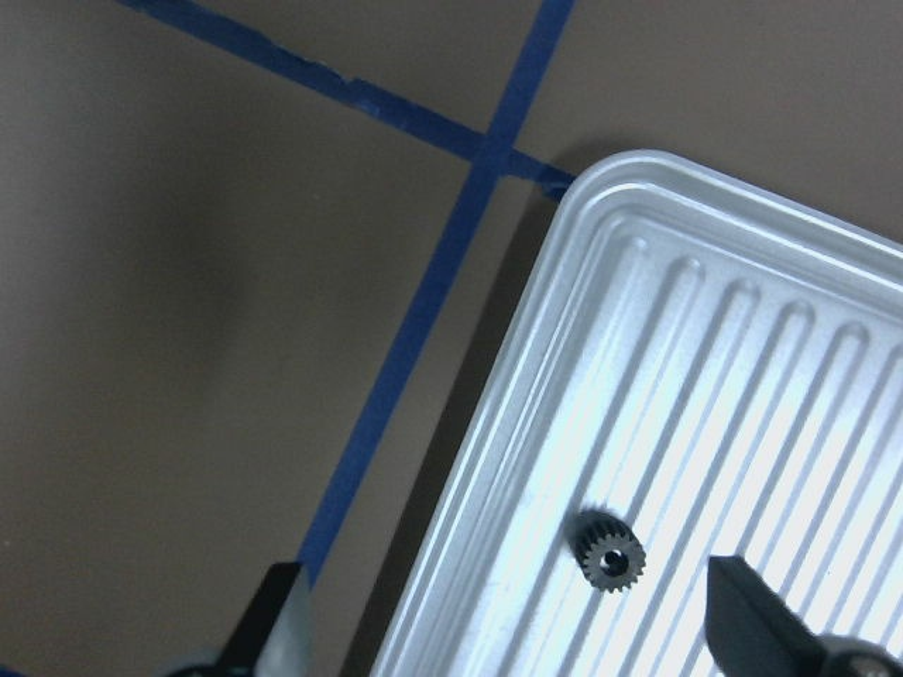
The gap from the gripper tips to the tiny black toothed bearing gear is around 6.7 cm.
